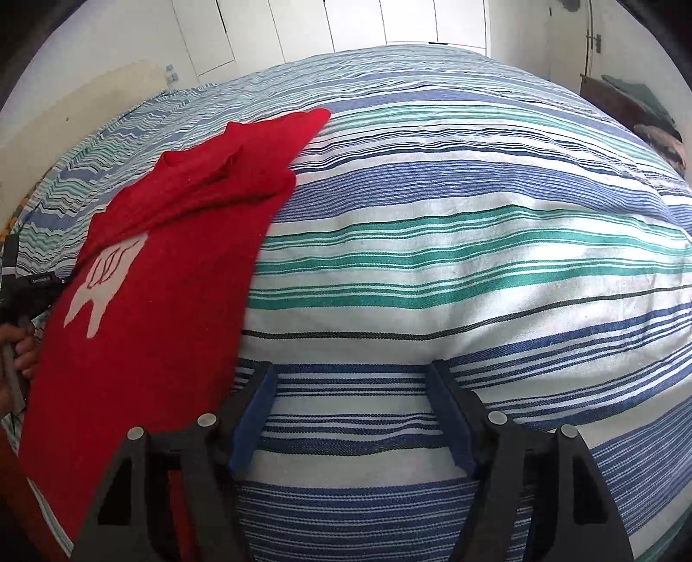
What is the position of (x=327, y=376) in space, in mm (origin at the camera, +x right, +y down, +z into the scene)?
(-8, 30, 97)

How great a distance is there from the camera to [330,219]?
0.147 meters

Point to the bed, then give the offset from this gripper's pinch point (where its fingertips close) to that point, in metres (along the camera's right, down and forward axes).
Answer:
(454, 242), offset (0.051, -0.063, -0.009)

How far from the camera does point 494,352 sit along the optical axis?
0.090 meters

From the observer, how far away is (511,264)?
4.22 inches

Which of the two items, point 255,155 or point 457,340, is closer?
point 457,340

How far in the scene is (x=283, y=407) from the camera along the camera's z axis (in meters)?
0.094

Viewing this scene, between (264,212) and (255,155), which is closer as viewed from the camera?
(264,212)

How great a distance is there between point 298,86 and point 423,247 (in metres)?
0.547

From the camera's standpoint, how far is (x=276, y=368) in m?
0.102

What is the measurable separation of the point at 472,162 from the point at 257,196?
0.159 meters

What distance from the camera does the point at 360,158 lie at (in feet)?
0.612

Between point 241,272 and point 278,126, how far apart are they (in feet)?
0.652

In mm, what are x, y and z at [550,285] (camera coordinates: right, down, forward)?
(94, -5, 97)

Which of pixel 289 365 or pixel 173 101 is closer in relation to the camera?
pixel 289 365

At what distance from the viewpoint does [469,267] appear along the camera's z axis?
0.111 metres

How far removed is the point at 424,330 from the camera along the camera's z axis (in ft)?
0.330

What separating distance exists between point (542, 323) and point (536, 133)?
0.741 ft
